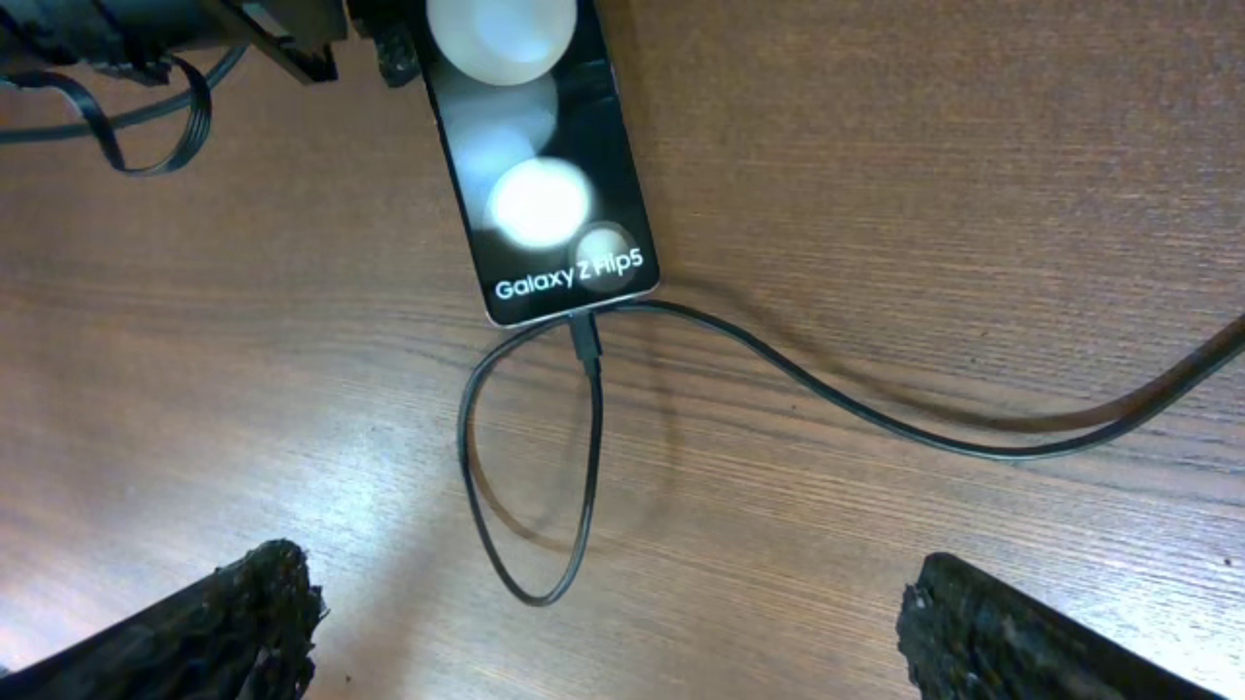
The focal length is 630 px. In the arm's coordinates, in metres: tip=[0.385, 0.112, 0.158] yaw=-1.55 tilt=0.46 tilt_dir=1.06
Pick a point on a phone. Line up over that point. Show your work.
Phone: at (512, 51)
Spot straight below the gripper: (789, 361)
Gap right in the picture ≈ -0.103 m
Gap up in the picture ≈ 0.114 m
Picture right, in the arm's axes = (cos(yaw), sin(yaw)) = (cos(-1.55), sin(-1.55)) = (0.021, -1.000)
Picture up, in the arm's axes = (-sin(yaw), cos(yaw)) = (1.000, 0.021)
Move = gap right * picture right + gap up * picture up = -0.103 * (0.021, -1.000) + 0.114 * (1.000, 0.021) = (0.112, 0.105) m
New position = tip + move = (0.385, 0.112) + (0.112, 0.105) = (0.497, 0.217) m
Distance to move = sqrt(0.112^2 + 0.105^2) = 0.154 m
Already lined up (within 0.02 m)? 0.154 >= 0.02, so no
